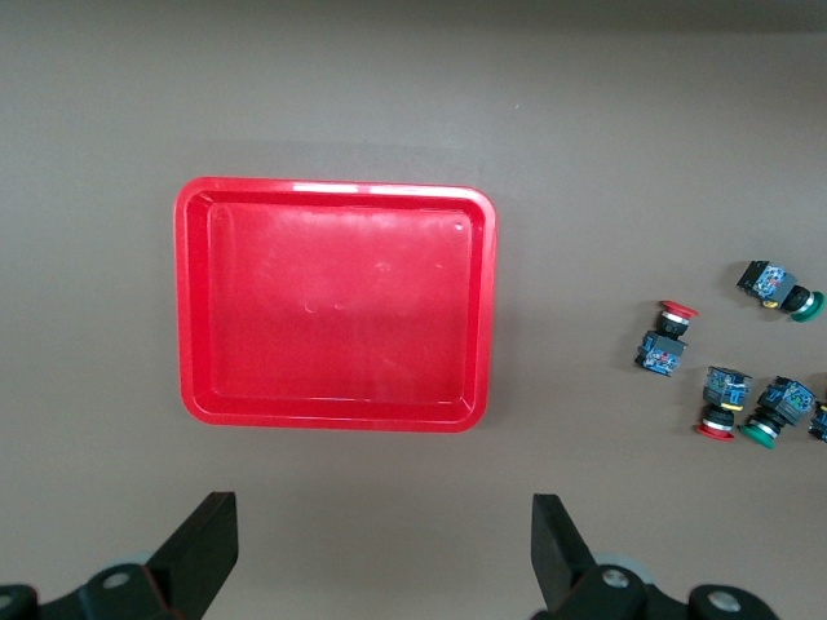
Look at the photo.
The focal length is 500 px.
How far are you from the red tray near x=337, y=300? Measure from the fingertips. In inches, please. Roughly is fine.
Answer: approximately 16 in
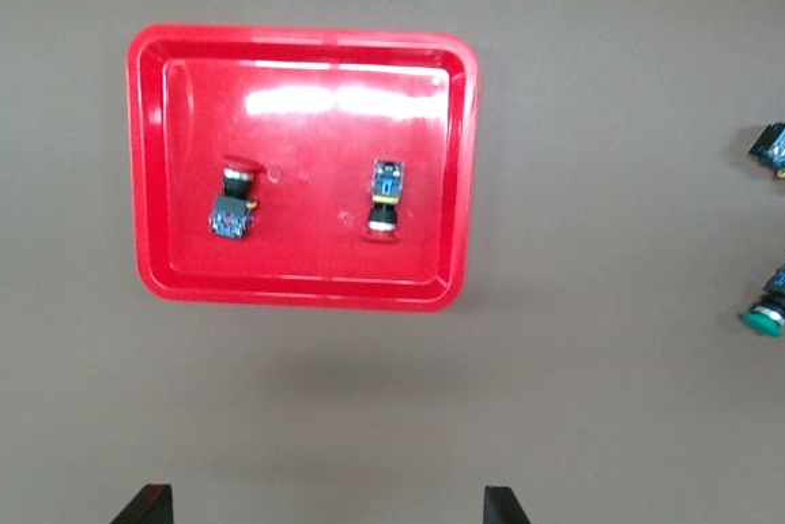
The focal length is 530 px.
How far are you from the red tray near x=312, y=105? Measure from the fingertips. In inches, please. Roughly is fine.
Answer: approximately 17 in
